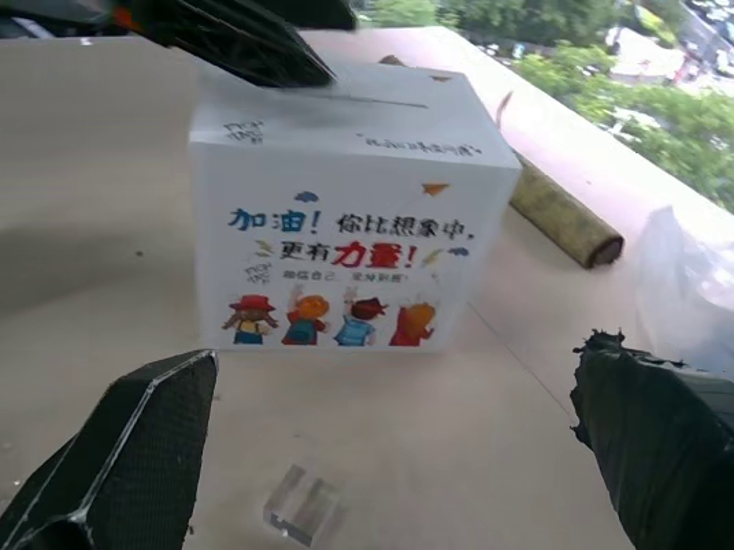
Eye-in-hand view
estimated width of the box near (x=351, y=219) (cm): 17
